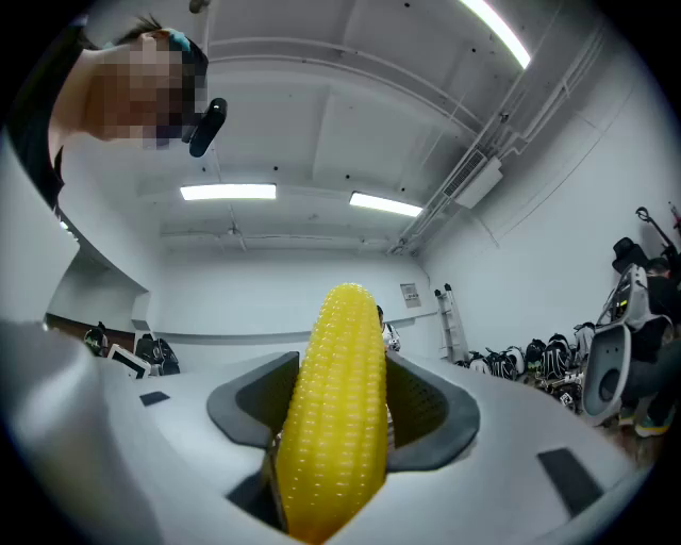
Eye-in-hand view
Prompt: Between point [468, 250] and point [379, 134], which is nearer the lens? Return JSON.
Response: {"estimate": "point [379, 134]"}

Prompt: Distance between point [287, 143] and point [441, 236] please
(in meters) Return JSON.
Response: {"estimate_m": 3.48}

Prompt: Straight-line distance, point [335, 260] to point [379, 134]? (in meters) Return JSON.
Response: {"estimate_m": 2.30}

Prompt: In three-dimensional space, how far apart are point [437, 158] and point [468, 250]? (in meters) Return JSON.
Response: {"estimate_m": 1.83}

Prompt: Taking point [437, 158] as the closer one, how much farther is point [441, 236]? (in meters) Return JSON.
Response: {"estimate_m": 1.19}

